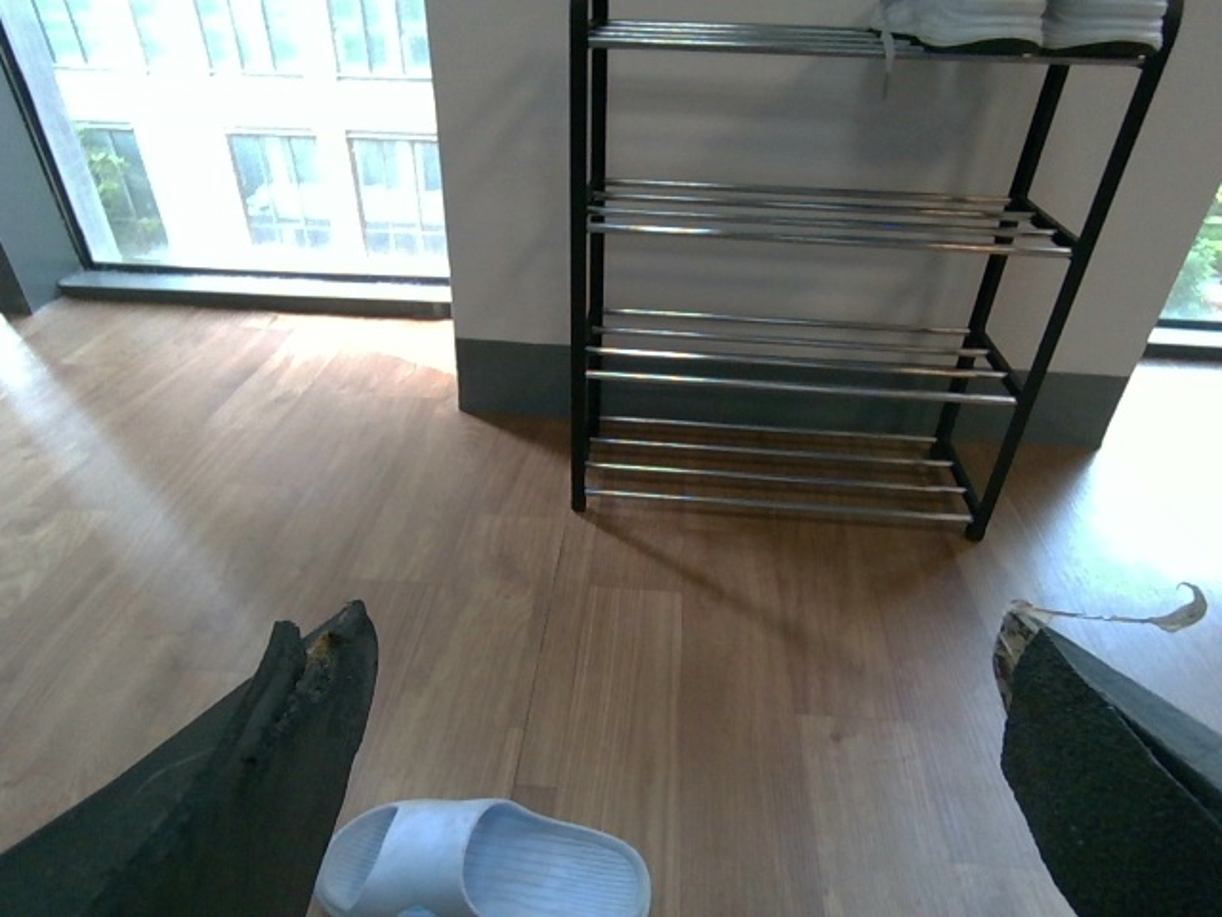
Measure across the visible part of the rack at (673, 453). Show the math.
Actual span ≈ 51.2 cm
Opposite edges: (571, 270), (1085, 270)
Span in the image = 1085 - 571 = 514 px
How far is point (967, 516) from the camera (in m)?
0.945
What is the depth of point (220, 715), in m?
0.074
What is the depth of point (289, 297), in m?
1.504
